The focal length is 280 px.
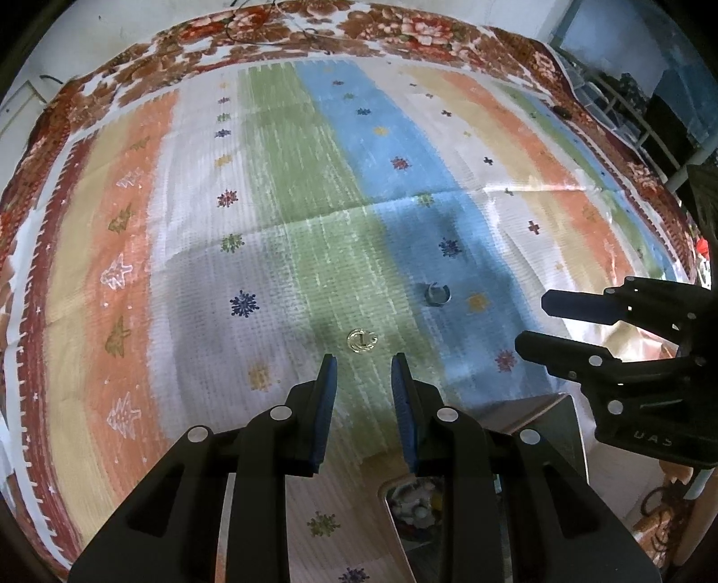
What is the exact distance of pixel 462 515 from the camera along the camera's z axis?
0.042 meters

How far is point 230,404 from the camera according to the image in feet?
0.558

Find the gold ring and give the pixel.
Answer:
(361, 341)

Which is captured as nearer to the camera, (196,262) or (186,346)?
(186,346)

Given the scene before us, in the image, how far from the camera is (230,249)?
0.712 feet

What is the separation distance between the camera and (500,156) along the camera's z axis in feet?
1.117

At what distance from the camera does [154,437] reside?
0.469 ft

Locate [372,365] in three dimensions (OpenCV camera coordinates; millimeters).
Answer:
(7, 52, 204)

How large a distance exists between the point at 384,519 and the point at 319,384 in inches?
5.72

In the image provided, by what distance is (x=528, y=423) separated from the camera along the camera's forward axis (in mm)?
132

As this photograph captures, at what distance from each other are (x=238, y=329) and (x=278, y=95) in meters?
0.355

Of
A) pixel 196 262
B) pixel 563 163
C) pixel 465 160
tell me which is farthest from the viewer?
pixel 563 163

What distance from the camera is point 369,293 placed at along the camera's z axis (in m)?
0.225

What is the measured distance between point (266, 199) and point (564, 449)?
1.091 ft

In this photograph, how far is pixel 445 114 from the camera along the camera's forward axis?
0.361 meters

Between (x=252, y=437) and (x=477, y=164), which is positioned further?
(x=477, y=164)

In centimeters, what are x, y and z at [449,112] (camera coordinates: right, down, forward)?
(14.2, -30.3, 36.7)

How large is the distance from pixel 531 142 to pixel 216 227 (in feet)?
1.770
